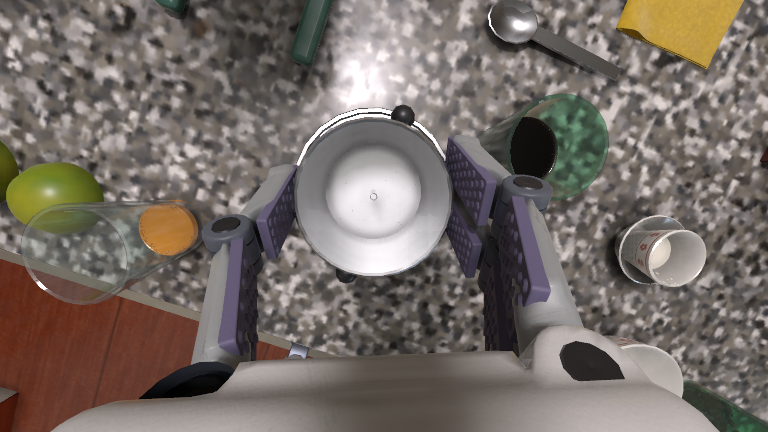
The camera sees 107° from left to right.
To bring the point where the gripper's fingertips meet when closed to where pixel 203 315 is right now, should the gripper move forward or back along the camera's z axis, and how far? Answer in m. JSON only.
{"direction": "back", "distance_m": 0.060}

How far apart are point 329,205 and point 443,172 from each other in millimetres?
80

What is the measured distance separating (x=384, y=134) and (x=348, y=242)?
6.3cm

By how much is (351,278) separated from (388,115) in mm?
107

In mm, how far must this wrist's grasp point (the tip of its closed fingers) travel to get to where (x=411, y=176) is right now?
55

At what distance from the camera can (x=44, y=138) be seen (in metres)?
0.285

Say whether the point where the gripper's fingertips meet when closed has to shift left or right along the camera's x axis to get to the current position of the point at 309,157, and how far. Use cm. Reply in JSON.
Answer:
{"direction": "left", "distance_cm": 2.8}

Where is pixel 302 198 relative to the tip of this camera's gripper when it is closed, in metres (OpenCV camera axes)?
(-0.033, 0.001, 0.003)

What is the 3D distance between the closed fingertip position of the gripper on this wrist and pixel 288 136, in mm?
202

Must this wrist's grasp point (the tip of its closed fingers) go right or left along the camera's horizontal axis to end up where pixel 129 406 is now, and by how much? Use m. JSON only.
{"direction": "left", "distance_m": 0.027}

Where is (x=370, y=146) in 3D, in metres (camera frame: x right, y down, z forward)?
(-0.008, -0.042, 0.174)

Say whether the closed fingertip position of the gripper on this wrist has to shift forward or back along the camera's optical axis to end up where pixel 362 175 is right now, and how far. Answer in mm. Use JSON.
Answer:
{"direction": "forward", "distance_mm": 47}

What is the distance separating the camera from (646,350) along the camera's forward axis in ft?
1.005

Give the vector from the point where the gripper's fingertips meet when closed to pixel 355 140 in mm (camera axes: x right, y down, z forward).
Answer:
(-11, -32, 27)

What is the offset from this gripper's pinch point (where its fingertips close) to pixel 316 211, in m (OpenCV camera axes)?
(-0.031, 0.007, 0.023)

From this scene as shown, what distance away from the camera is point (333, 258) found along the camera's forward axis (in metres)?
0.134

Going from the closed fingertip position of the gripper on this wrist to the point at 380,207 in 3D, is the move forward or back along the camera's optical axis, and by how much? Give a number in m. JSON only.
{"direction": "forward", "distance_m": 0.050}

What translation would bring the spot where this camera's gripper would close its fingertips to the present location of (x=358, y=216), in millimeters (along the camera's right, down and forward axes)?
(-11, 10, 51)

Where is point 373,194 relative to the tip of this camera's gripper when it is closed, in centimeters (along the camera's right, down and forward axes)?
(-0.1, -0.2, 1.7)

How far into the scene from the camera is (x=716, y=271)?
335mm
